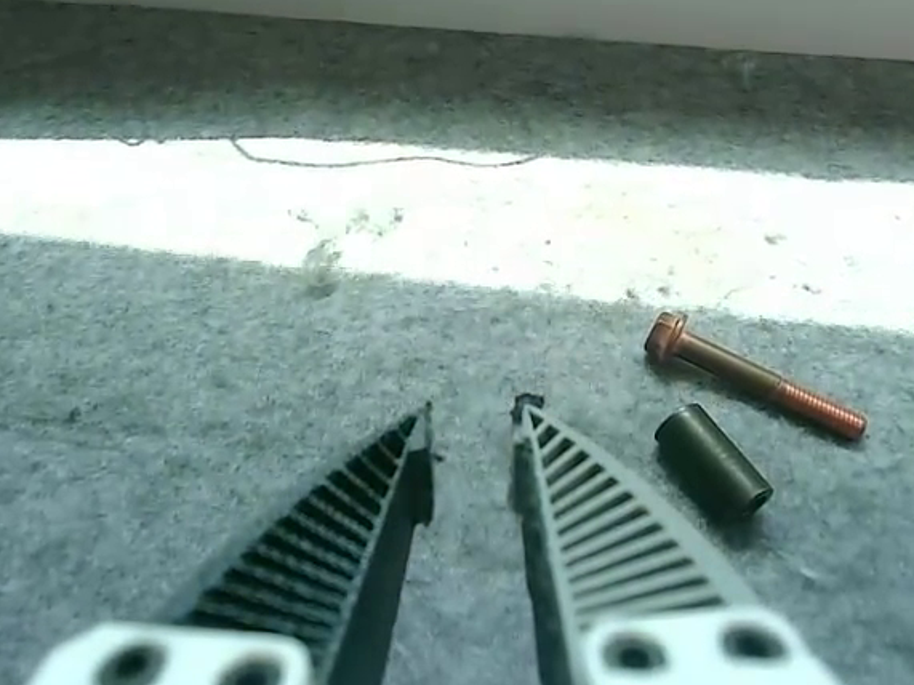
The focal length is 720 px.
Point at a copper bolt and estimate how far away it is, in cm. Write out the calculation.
Pixel: (668, 343)
Edges: (651, 331), (863, 416)
Span in pixels = √((863 - 651)² + (416 - 331)²) = 228 px
True span ≈ 7.4 cm
Distance from the camera = focal length × true span / span in pixels = 720 × 7.4 / 228 = 23.4 cm
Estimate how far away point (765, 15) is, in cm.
42.1
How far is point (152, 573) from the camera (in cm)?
20.1
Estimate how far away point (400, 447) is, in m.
0.122
